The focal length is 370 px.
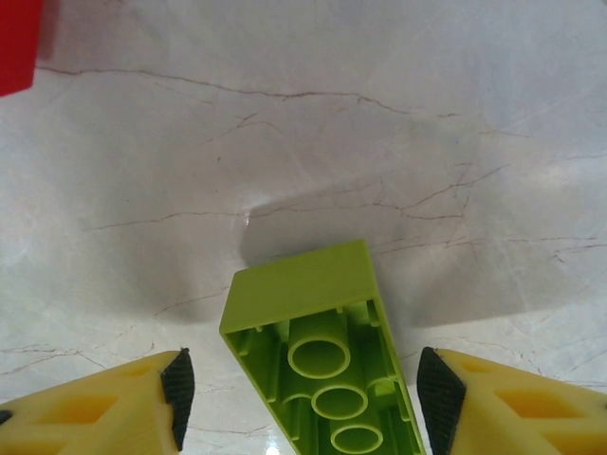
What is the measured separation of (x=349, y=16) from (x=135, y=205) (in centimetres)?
5.9

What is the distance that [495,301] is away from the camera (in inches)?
3.78

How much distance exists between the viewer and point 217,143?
0.248 feet

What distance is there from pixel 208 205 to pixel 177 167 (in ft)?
0.034

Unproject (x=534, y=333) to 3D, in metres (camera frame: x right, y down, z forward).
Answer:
(0.065, 0.029, 0.102)

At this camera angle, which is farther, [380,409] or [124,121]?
[380,409]

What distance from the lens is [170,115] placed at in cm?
7.3

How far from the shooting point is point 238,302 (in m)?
0.079

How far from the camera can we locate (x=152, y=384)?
2.82 inches

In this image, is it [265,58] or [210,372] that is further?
[210,372]

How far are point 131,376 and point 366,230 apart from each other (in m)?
0.059

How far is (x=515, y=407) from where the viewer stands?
7.0 centimetres

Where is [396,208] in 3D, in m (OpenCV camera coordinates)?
(0.022, -0.005, 0.083)

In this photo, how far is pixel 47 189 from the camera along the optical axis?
8.2cm

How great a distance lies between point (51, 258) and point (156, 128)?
0.152 feet

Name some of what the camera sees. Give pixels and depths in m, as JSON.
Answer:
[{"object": "lime brick", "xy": [303, 284], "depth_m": 0.078}, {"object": "table", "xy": [379, 114], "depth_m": 0.072}]

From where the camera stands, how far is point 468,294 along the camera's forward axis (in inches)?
3.74

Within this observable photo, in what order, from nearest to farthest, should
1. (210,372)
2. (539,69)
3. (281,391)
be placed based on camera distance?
(539,69) < (281,391) < (210,372)
